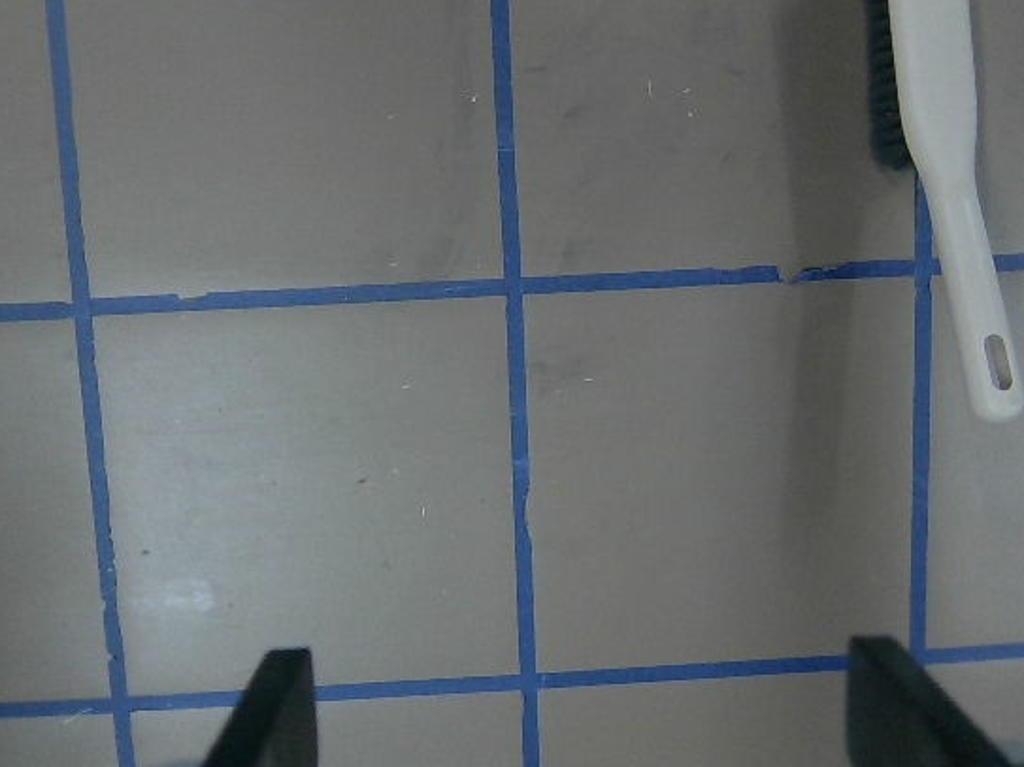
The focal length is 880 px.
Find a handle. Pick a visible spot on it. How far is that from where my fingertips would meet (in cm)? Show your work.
Where the fingertips would meet: pixel (574, 663), depth ≈ 16.0 cm
Handle: pixel (960, 232), depth ≈ 43.9 cm
Ahead = object depth - fingertip depth = 43.9 - 16.0 = 27.9 cm
Right of the fingertips ≈ 21.5 cm
Down from the fingertips ≈ -11.6 cm
Total distance = √(ahead² + right² + down²) = √(27.9² + 21.5² + (-11.6)²) = 37.1 cm
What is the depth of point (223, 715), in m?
0.523
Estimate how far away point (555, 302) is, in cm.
50.2
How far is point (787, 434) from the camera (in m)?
0.515
